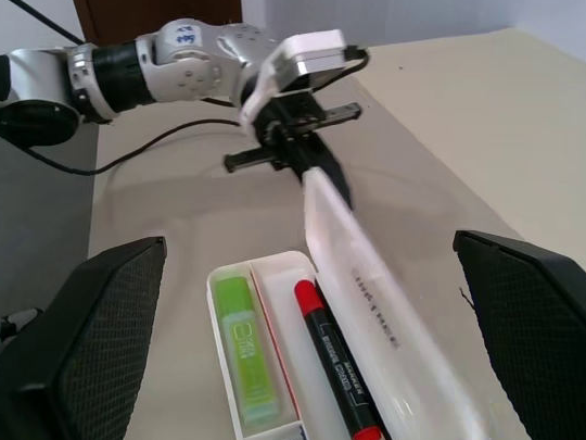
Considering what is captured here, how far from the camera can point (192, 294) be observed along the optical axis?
0.338m

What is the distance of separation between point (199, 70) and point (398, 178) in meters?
0.228

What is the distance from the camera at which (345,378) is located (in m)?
0.266

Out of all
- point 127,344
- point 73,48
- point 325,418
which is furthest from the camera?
point 73,48

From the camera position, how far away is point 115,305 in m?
0.071

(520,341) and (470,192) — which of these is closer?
(520,341)

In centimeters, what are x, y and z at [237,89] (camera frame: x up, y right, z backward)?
(11.1, -4.8, -36.2)

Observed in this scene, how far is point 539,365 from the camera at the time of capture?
0.241 feet

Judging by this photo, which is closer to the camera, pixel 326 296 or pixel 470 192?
pixel 326 296

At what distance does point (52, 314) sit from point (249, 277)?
0.278 m

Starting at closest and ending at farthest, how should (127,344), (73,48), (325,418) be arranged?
1. (127,344)
2. (325,418)
3. (73,48)

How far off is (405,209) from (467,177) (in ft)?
0.294

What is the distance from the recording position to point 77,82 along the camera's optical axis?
340 millimetres

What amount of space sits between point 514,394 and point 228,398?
0.215m

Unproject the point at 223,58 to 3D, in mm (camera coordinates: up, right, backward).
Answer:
(133, -58, -347)

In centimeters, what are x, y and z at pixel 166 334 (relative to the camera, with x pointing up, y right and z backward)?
(-8.3, -9.2, -31.0)

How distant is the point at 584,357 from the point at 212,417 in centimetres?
24.3

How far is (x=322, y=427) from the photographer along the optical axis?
0.254m

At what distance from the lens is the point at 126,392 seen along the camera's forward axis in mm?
75

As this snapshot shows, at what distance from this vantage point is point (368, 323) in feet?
0.880

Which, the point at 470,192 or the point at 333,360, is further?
the point at 470,192

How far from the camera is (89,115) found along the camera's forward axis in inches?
14.21

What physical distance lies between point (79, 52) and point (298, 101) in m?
0.188
